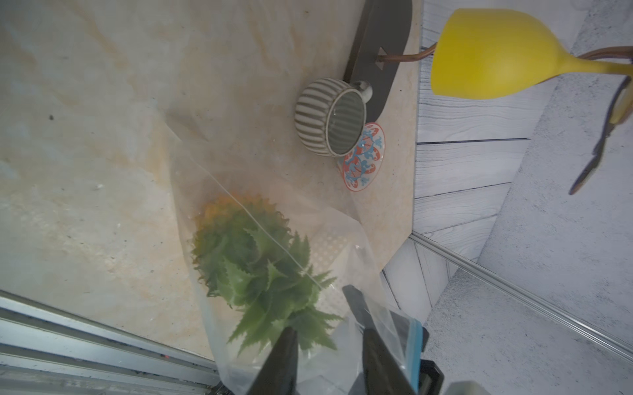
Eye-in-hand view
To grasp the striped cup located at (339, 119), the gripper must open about 4 inches.
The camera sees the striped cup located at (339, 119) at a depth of 13 inches.
